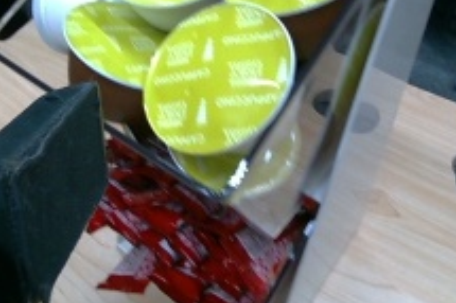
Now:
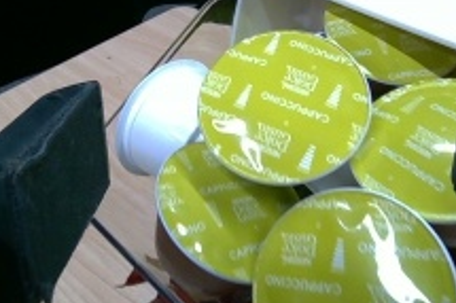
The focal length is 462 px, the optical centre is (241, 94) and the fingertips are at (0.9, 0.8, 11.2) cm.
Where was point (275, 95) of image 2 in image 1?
out of view
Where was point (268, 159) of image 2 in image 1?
out of view
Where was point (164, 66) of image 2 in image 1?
out of view
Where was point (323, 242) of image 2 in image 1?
[198, 45]
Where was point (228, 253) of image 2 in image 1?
[124, 66]
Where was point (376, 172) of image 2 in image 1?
out of view
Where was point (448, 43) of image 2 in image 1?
out of view
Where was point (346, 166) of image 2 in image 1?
out of view
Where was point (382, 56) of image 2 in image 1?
out of view
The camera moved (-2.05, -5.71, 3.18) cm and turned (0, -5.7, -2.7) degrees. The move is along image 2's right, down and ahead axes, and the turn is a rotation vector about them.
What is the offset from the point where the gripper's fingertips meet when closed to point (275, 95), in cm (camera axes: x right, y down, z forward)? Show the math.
Same point in image 1: out of view, so can't triangulate
Depth by eye ≈ 14.4 cm
Right of the camera = (x − centre x) × depth ÷ focal length = (275 − 241) × 14.4 ÷ 462 = 1.1 cm
Down from the camera = (y − centre y) × depth ÷ focal length = (95 − 94) × 14.4 ÷ 462 = 0.0 cm
Offset = (right, down, depth) − fingertips = (1.1, 0.0, 14.4) − (0.9, 0.8, 11.2) = (0.2, -0.8, 3.2) cm
Between the fingers? no
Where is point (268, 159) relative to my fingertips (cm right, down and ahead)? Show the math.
Same point in image 1: out of view, so can't triangulate
Depth by eye ≈ 13.4 cm
Right of the camera = (x − centre x) × depth ÷ focal length = (268 − 241) × 13.4 ÷ 462 = 0.8 cm
Down from the camera = (y − centre y) × depth ÷ focal length = (159 − 94) × 13.4 ÷ 462 = 1.9 cm
Offset = (right, down, depth) − fingertips = (0.8, 1.9, 13.4) − (0.9, 0.8, 11.2) = (-0.1, 1.1, 2.2) cm
Between the fingers? no
